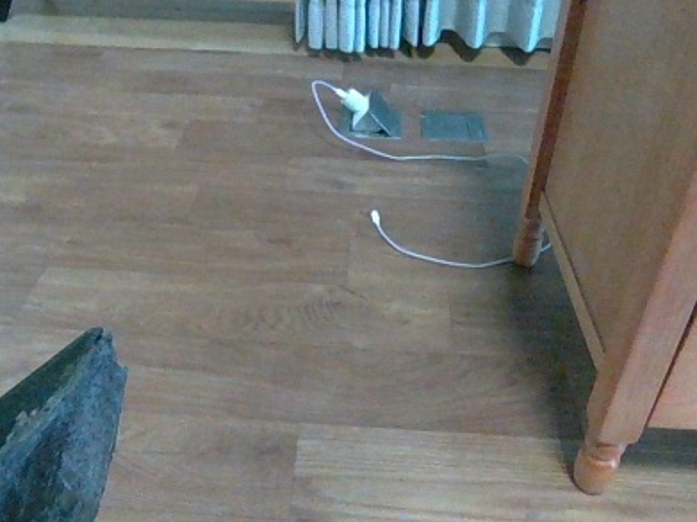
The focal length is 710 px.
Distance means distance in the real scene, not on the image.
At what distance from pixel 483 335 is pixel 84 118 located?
0.828 m

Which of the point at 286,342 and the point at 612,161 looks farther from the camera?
the point at 286,342

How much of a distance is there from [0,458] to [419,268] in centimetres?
93.3

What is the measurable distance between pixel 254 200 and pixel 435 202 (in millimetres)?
285

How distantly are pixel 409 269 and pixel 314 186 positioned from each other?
0.796 ft

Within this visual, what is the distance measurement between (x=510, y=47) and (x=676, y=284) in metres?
1.232

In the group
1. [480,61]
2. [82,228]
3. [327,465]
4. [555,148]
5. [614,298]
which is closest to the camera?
[614,298]

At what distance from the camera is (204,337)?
873 millimetres

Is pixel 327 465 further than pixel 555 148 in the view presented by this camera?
No

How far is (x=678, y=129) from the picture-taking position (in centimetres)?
49.7

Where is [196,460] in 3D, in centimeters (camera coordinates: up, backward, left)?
(-20.1, -73.0, 15.3)

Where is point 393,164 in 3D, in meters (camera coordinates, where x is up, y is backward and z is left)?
(0.164, -1.204, -0.075)

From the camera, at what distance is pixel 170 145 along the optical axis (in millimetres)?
1210

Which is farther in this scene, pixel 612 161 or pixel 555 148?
pixel 555 148

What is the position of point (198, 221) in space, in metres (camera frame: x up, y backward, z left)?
(0.059, -1.049, 0.221)

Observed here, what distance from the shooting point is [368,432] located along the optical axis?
2.528 feet

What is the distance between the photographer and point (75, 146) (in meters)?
1.192

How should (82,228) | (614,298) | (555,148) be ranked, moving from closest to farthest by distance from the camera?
(614,298) < (555,148) < (82,228)

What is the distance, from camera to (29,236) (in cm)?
100.3

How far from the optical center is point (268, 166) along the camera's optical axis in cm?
117.6

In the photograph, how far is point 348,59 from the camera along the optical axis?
5.056 feet

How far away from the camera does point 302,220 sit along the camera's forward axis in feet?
3.498

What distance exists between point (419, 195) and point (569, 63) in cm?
38.1
